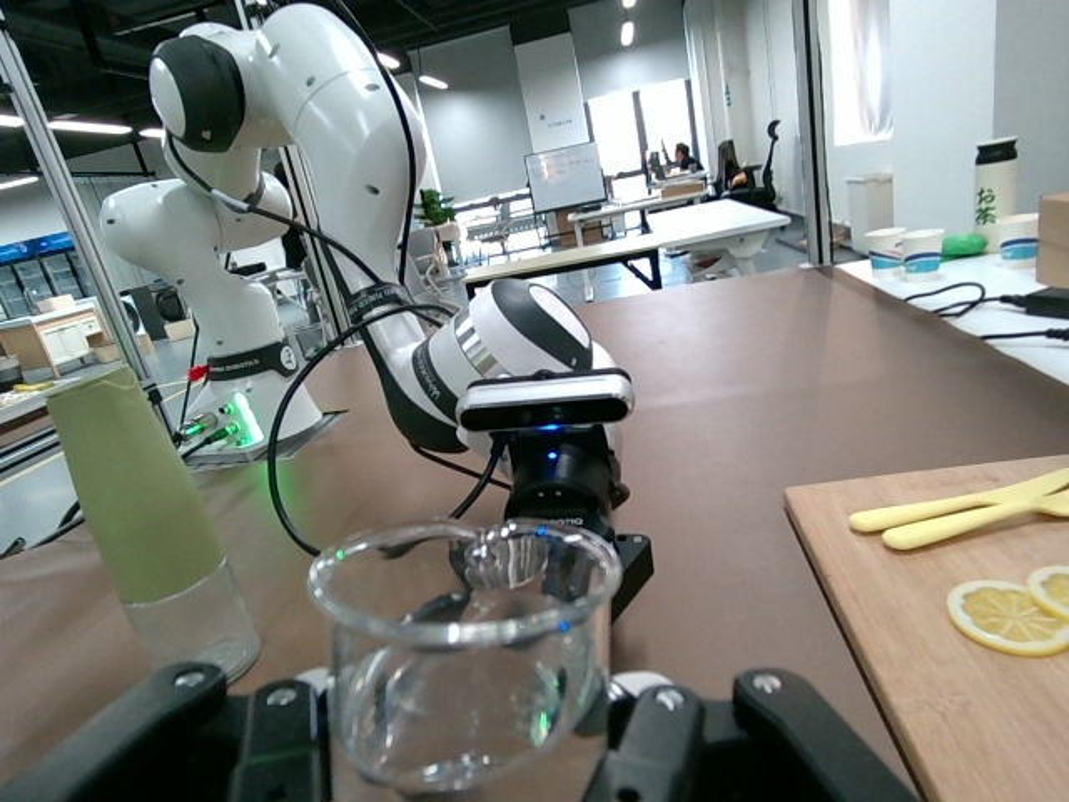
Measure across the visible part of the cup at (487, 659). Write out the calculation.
Physical span ≈ 4.9 cm
Edges: (332, 658), (607, 661)
Span in the image = √((607 − 332)² + (661 − 658)²) = 275 px
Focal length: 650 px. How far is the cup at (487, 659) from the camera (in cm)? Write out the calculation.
Distance = focal length × physical span ÷ span in the image = 650 × 4.9 ÷ 275 = 11.6 cm
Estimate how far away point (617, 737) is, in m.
0.112
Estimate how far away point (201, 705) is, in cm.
9.9
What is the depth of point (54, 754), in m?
0.085
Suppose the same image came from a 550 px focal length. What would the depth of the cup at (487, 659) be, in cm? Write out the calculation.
Distance = focal length × physical span ÷ span in the image = 550 × 4.9 ÷ 275 = 9.8 cm
